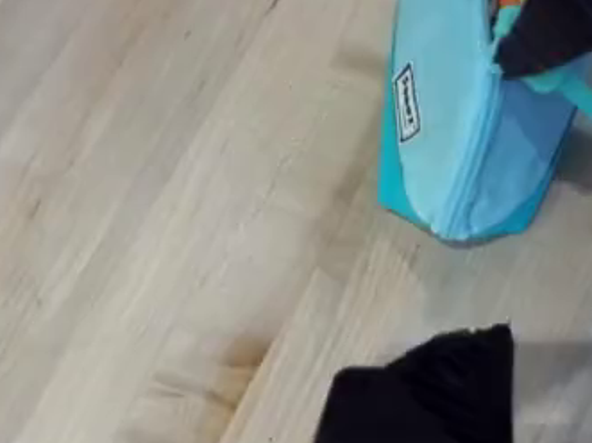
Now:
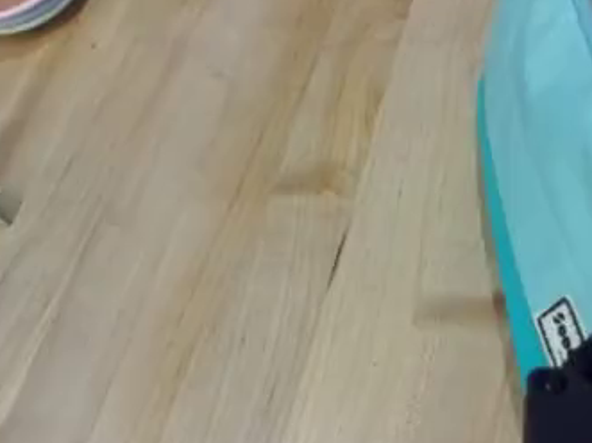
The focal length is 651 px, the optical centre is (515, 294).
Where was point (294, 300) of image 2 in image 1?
[237, 13]
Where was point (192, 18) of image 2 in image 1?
out of view
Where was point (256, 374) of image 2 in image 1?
[192, 65]
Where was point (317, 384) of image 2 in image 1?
[240, 89]
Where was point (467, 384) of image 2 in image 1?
[359, 125]
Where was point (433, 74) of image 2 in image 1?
out of view
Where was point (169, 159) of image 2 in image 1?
out of view
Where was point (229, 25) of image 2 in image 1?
out of view
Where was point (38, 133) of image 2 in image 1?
out of view
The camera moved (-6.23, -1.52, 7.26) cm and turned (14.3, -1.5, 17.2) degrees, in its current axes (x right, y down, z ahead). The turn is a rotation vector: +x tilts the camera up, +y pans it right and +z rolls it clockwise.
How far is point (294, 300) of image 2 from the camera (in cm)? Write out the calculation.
In image 1: (237, 13)
Lens distortion: small
With the camera's turn undone = (237, 13) rotated by (-14.3, 1.5, -17.2) degrees = (229, 274)
Parallax in x = 229 − 294 = -65 px
Pixels from centre = 229 − 515 = -286 px
Depth = (focal length × move right − pixels from centre × move ahead) ÷ parallax = (651 × (-6.23) − (-286) × 7.26) ÷ (-65) = (-4055.73 − (-2076.36)) ÷ (-65) = -1979.37 ÷ (-65) = 30.5 cm
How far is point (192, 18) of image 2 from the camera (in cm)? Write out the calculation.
In image 1: out of view, so can't triangulate
Depth by eye ≈ 39.3 cm
